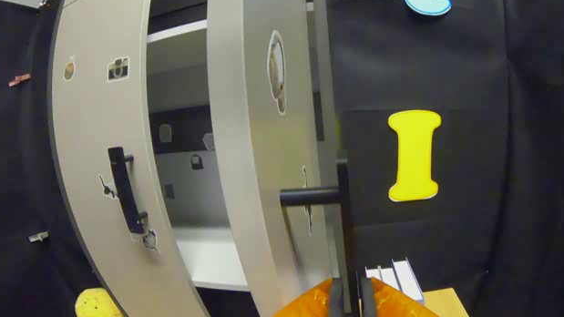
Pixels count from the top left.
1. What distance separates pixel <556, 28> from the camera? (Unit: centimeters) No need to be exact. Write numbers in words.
Thirty-six centimetres.
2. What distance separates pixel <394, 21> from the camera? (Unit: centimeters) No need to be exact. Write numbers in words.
Fifty-five centimetres.
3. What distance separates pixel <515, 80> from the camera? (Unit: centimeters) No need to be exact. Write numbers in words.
Fifty-two centimetres.
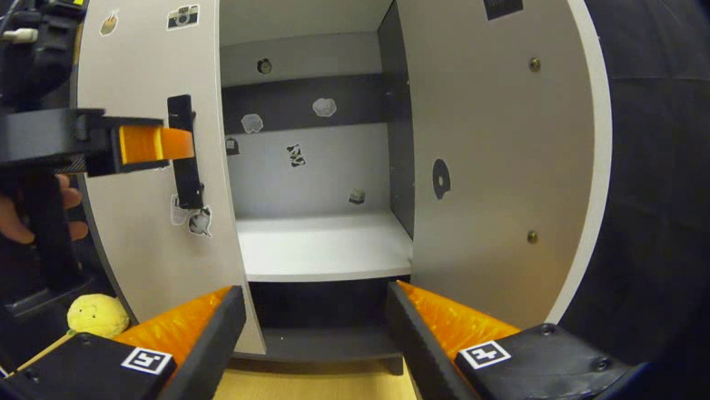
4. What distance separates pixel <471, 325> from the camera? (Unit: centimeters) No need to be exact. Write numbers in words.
Ten centimetres.
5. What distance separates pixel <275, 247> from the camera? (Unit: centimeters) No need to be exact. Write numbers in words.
Forty-four centimetres.
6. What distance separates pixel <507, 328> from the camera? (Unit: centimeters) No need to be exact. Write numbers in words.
Ten centimetres.
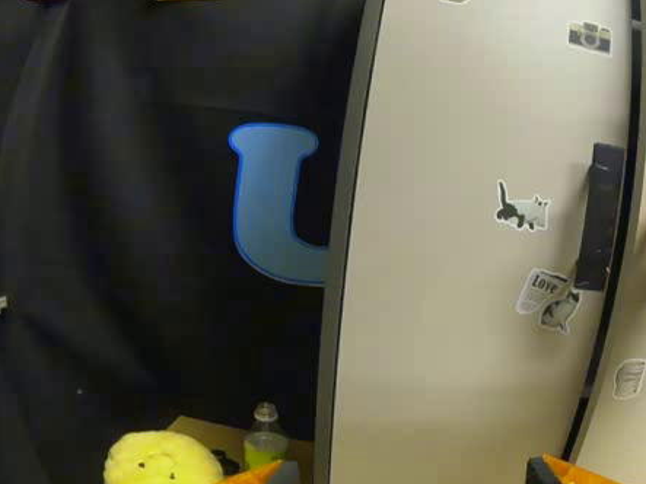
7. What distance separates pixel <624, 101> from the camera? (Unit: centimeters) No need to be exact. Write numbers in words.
Thirty-six centimetres.
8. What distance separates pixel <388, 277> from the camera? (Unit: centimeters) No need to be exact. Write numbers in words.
Forty-two centimetres.
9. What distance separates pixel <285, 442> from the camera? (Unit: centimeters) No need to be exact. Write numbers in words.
Sixty centimetres.
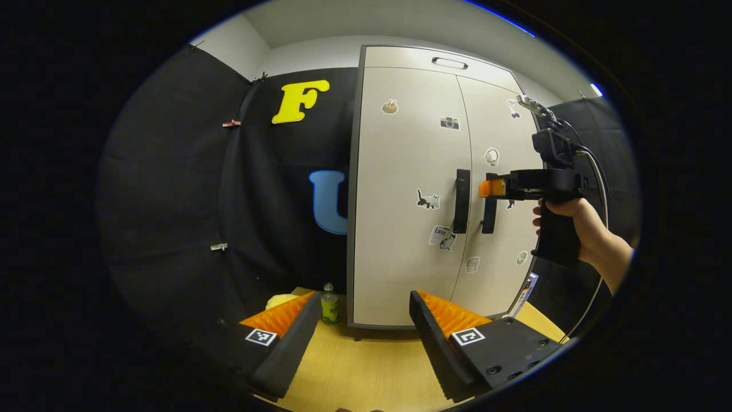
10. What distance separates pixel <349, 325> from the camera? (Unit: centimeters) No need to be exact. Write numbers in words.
Forty-four centimetres.
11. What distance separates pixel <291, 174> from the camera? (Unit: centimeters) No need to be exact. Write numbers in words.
Seventy-seven centimetres.
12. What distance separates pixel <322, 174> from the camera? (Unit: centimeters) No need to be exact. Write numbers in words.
Seventy-seven centimetres.
